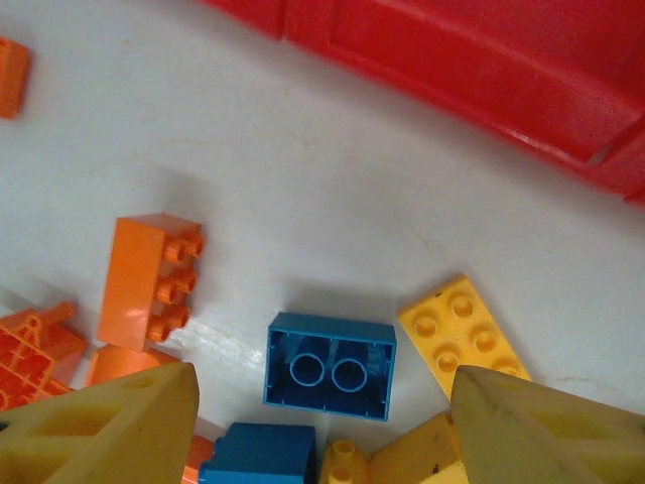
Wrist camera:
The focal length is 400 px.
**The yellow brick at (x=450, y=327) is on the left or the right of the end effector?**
Right.

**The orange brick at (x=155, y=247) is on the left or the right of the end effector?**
Left.

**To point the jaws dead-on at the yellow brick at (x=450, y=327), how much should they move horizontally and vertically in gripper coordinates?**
Right: 49 mm, then down: 26 mm.

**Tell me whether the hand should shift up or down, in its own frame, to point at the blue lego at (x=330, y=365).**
Down.

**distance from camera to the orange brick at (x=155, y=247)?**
Around 140 mm.

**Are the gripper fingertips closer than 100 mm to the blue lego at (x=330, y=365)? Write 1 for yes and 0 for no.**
1

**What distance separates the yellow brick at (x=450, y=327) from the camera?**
Around 153 mm.

